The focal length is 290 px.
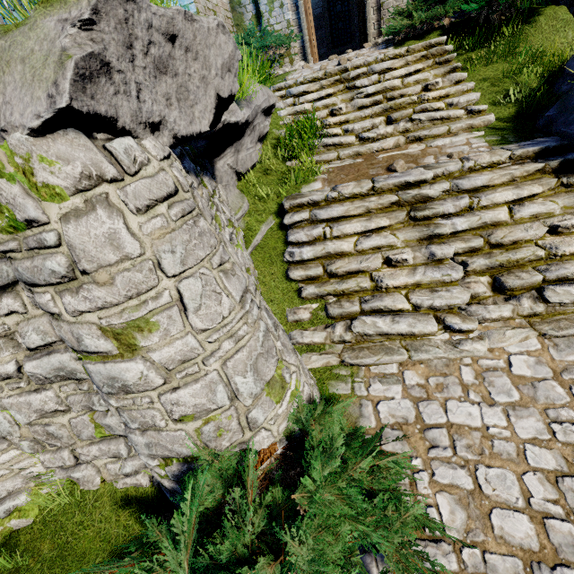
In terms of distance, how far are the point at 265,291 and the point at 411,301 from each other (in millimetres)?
2231

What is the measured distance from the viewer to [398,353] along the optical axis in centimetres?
388

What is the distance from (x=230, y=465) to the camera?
2607 millimetres

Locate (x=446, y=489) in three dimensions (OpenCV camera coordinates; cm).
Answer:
(155, 197, 279)

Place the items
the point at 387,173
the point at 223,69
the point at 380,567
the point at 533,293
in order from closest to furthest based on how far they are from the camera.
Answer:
the point at 380,567 < the point at 223,69 < the point at 533,293 < the point at 387,173

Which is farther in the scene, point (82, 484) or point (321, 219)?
point (321, 219)

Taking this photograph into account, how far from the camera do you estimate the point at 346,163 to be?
6129 mm

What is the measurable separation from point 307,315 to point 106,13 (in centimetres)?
370

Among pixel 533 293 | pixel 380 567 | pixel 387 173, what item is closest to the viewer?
pixel 380 567

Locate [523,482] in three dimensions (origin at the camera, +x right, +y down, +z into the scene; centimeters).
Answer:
(225, 186, 273)

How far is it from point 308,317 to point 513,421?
2.70 meters

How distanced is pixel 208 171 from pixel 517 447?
5460 mm

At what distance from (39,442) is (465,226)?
6.14m

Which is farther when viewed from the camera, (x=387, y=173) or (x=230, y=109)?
(x=387, y=173)

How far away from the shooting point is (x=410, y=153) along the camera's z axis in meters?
5.82

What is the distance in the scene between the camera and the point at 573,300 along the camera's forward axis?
3670 millimetres

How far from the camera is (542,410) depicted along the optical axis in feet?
10.3

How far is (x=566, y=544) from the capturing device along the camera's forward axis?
2.37m

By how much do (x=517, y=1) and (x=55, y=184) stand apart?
970 cm

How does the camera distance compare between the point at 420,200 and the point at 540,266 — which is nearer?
the point at 540,266

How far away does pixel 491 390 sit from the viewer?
3387 mm

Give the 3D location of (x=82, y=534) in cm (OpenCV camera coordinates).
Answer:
(-218, 264, 306)

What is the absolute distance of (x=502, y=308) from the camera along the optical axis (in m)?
3.86
